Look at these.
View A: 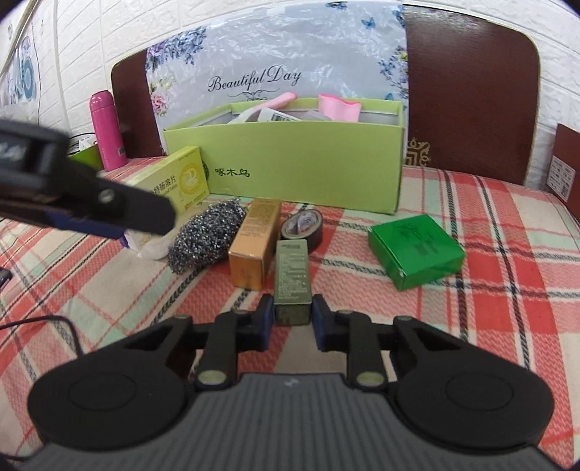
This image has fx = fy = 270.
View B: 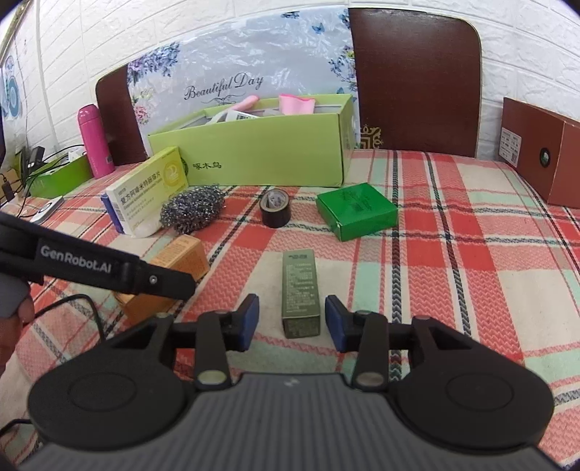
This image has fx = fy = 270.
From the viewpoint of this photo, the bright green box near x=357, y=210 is 0.242 m away.
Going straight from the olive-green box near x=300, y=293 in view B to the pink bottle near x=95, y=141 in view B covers 0.680 m.
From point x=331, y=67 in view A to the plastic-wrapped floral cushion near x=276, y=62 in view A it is 0.087 m.
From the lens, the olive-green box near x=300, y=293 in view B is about 0.147 m away.
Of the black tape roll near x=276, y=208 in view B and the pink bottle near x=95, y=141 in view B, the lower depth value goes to the black tape roll.
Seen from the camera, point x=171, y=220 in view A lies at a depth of 0.114 m.
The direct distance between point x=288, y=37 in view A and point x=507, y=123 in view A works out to 0.348 m.
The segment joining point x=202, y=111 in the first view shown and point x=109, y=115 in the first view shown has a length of 0.263 m.
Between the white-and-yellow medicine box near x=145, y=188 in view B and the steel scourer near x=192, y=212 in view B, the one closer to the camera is the steel scourer.
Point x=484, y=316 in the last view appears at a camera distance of 0.147 m.
